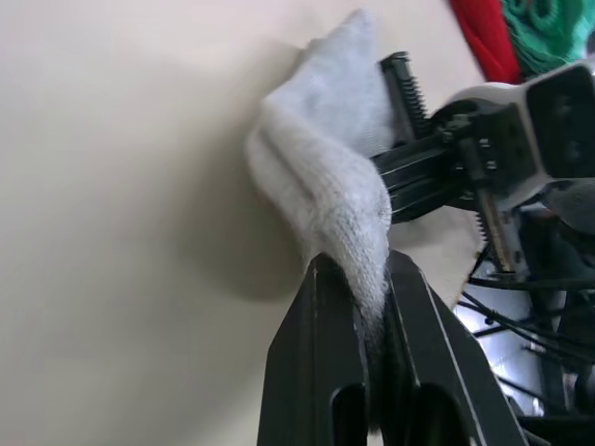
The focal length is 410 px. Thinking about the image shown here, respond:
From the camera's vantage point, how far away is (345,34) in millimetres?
189

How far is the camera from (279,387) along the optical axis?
6.1 cm

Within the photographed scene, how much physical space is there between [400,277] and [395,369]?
0.053 ft

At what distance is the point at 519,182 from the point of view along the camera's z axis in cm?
18.2

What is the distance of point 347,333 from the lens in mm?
63

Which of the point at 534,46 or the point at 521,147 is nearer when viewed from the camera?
the point at 521,147

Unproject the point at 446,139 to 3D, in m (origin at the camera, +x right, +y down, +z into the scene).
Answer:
(0.070, -0.039, 0.189)

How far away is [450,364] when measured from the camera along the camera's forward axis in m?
0.060

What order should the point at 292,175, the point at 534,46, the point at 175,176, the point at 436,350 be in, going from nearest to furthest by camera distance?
the point at 436,350, the point at 292,175, the point at 175,176, the point at 534,46

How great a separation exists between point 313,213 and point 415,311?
0.027 metres

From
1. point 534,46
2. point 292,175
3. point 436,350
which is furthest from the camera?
point 534,46

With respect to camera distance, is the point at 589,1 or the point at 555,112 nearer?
the point at 555,112

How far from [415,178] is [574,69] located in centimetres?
7.1

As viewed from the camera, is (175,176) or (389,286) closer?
(389,286)

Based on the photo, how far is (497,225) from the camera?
7.07 inches

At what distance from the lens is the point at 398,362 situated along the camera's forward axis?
0.203 feet

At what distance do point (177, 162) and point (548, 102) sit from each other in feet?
0.490

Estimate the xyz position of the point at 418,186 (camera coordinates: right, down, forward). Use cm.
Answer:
(5.4, -1.6, 18.0)

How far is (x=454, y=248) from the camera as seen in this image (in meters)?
0.267

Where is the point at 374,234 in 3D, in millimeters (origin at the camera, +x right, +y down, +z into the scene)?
(14, 2, 75)

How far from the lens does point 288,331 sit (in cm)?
6.7

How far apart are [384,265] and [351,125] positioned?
4.85 inches

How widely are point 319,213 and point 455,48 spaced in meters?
0.345
